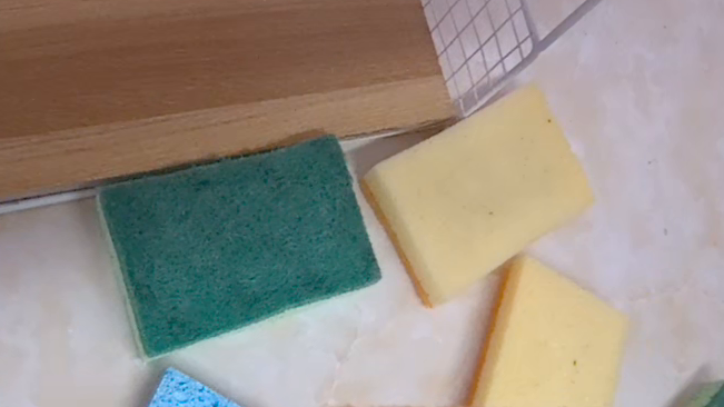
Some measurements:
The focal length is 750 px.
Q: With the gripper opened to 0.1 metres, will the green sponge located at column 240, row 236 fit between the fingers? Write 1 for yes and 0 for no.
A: 1
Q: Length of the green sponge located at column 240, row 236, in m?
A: 0.113
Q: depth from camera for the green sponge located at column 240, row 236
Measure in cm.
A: 32.7
